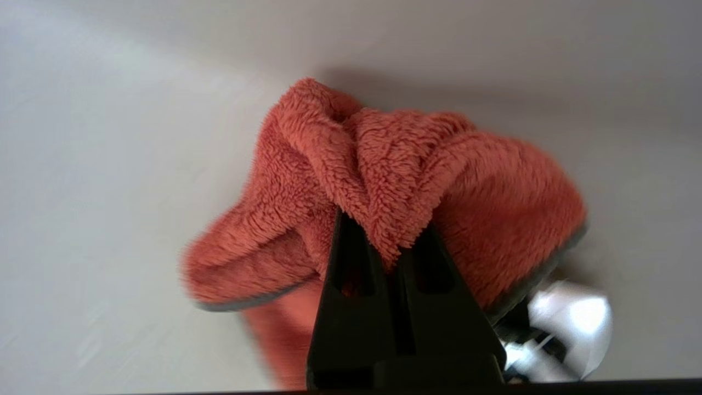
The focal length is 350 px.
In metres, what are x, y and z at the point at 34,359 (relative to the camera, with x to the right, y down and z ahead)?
(-0.161, 0.081, 0.177)

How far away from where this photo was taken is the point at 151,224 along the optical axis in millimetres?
171

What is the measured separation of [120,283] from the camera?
174mm

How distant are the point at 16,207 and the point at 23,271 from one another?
0.033 metres

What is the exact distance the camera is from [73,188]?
0.171 meters

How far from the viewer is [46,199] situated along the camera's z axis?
17.2 centimetres

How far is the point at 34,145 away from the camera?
0.168 metres

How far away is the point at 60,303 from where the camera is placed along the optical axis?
17.6cm

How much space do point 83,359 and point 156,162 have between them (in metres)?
0.107

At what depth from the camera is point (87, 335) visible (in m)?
0.177

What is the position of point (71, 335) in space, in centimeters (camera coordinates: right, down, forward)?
(-14.2, 6.9, 17.6)

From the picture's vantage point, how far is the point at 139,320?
17.8 cm

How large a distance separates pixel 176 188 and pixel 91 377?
106 millimetres

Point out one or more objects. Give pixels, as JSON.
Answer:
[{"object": "towel", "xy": [417, 181]}]

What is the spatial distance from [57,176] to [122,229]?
40 mm
